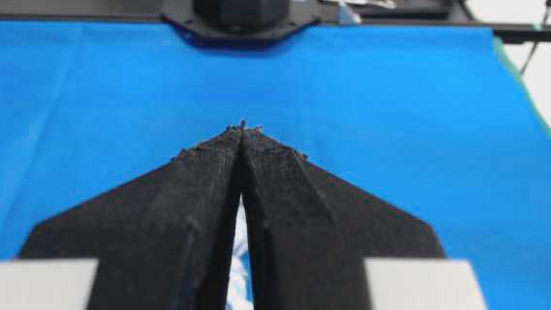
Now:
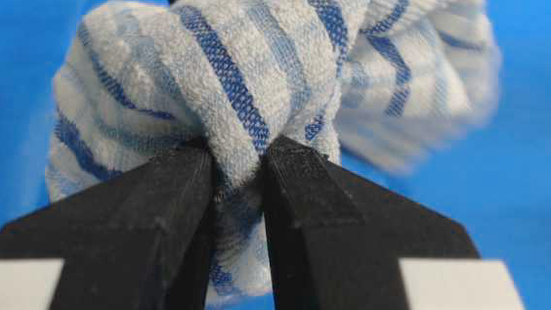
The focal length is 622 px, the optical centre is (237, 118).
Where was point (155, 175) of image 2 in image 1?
on the gripper
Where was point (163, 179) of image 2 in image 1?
on the gripper
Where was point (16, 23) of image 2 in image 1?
[9, 74]
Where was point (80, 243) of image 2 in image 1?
on the gripper
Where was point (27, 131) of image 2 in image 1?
[12, 154]
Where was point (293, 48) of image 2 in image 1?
out of view
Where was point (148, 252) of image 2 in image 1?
on the gripper
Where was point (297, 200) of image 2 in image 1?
on the gripper
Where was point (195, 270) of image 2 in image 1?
on the gripper
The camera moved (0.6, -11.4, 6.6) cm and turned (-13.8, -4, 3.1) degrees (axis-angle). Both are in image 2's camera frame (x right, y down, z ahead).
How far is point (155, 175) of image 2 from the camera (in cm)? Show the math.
In image 1: it moves with the camera, so can't triangulate
Depth by eye ~ 11.4 cm
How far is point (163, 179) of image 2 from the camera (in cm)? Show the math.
In image 1: it moves with the camera, so can't triangulate
Depth by eye ~ 11.2 cm
